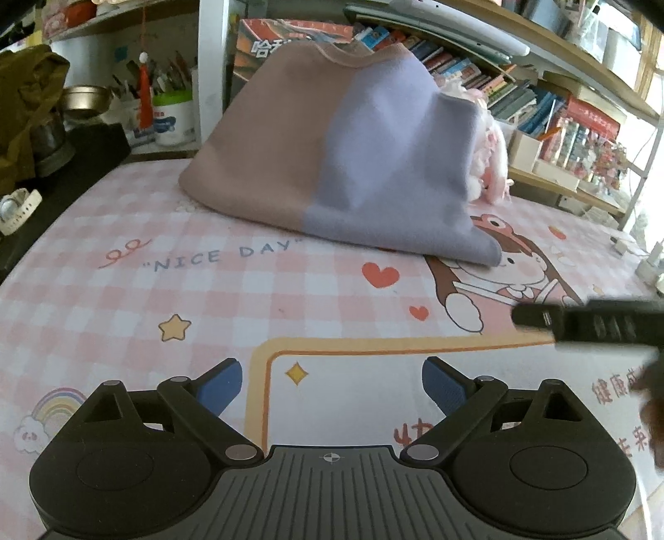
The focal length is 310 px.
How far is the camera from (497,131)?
359 mm

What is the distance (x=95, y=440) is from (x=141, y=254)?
0.251 metres

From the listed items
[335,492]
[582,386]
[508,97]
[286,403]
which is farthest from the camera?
[508,97]

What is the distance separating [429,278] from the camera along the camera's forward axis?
27.6 centimetres

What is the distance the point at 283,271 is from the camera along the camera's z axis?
260mm

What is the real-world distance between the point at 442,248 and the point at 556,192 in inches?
16.55

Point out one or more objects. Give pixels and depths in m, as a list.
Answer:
- sweater (332, 154): 0.299 m
- tabletop (125, 299): 0.215 m

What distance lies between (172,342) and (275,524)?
0.185 metres

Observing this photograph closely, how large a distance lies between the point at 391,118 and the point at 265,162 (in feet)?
0.483

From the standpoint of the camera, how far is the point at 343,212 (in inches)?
12.32

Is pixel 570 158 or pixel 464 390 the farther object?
pixel 570 158

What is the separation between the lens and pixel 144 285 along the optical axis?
0.749 feet

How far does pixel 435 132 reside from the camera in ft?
1.061

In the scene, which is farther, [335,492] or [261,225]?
[261,225]

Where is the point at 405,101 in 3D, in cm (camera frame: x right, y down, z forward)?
(8.1, -20.6, 29.8)

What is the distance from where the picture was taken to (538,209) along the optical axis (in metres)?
0.457

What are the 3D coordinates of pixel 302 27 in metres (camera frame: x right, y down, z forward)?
(-0.041, -0.348, 0.309)

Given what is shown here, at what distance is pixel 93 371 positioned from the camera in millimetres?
163
